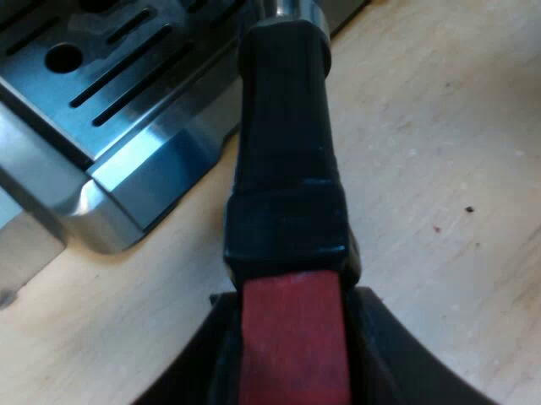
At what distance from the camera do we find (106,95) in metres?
0.25

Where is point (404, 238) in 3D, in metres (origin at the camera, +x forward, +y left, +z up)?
(0.279, -0.069, -0.012)

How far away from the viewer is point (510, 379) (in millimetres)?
250

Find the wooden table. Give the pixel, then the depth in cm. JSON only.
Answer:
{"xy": [439, 169], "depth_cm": 29.7}

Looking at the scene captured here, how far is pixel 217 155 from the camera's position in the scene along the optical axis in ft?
0.92

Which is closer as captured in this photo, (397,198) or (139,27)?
(139,27)

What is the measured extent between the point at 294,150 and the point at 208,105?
14.7 centimetres

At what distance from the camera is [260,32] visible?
0.450ft

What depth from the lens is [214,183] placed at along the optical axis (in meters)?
0.29

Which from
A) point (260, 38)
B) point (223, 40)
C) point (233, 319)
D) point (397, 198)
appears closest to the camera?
point (233, 319)

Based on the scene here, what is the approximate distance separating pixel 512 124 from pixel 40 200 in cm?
26.3

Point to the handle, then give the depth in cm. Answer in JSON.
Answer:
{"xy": [283, 126], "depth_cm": 12.0}

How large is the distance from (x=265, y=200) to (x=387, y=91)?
0.766 ft

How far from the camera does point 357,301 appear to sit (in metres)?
0.11

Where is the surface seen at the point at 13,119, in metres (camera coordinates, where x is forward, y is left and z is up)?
(0.243, 0.124, 0.045)

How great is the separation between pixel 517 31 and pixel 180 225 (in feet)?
0.83

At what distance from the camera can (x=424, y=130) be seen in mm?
307

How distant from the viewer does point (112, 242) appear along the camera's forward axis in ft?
0.82
